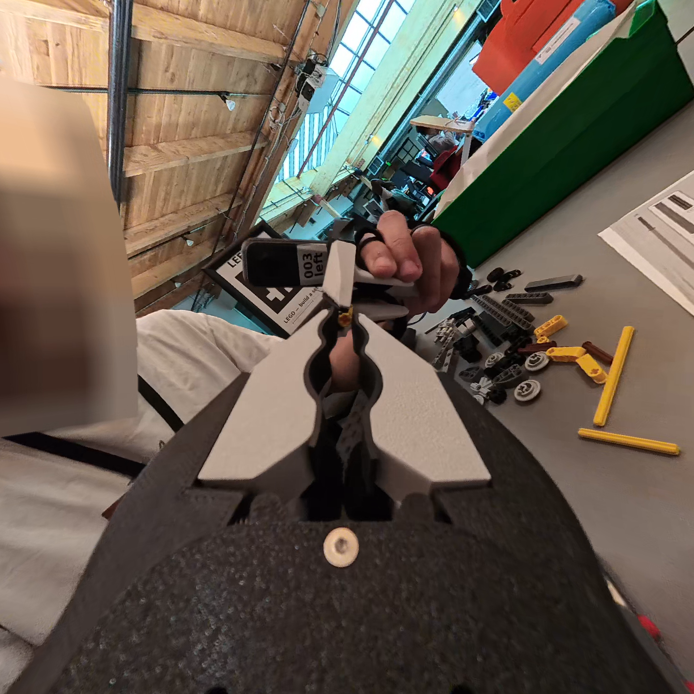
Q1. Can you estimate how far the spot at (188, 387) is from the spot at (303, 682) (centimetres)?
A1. 44.7 cm

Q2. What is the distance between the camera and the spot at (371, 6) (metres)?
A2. 4.681 m

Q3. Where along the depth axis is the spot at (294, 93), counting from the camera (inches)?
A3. 171.1 in

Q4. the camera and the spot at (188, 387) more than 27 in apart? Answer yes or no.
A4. no

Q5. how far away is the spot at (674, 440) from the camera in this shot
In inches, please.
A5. 5.2 in

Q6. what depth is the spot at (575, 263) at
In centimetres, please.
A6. 27.2 cm

